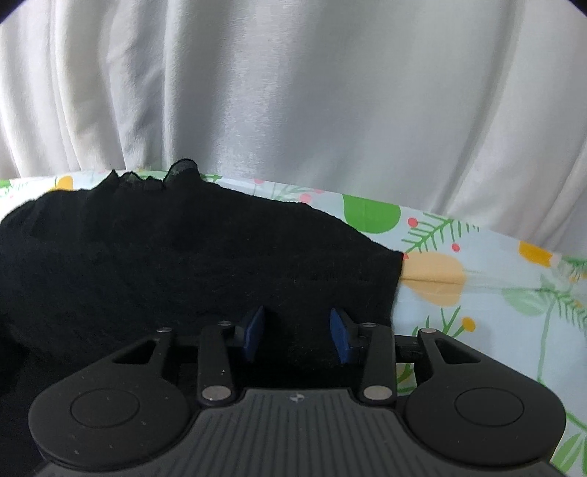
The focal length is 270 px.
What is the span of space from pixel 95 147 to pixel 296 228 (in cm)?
30.1

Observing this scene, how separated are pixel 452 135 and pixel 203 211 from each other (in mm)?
267

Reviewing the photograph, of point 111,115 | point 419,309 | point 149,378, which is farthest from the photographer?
point 111,115

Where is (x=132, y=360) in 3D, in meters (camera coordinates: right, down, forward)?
(-0.051, 0.034, 0.072)

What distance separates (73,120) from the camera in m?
0.242

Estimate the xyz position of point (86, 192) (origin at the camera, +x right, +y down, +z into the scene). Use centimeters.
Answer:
(-23.2, -6.4, 23.8)

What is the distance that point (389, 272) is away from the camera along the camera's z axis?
0.197 metres

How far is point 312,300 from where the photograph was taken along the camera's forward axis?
0.542 ft

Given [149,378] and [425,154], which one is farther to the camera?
[425,154]

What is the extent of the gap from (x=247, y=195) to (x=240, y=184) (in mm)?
40

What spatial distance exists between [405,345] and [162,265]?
0.161 m

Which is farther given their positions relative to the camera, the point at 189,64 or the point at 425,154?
the point at 425,154

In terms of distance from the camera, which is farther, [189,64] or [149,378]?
[189,64]

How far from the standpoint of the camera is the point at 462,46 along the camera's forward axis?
7.11 inches

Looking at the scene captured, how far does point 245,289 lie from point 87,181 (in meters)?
0.291

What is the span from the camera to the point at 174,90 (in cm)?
23.4

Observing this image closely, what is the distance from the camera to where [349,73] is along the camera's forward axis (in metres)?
0.225

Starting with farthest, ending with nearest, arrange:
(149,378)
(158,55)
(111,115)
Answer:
(111,115), (158,55), (149,378)

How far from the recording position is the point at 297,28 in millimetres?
195

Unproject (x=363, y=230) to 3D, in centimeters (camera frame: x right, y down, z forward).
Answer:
(6.1, -1.8, 24.8)

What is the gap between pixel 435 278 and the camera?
0.212 metres

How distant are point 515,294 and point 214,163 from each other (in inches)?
13.56

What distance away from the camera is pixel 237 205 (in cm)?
24.0
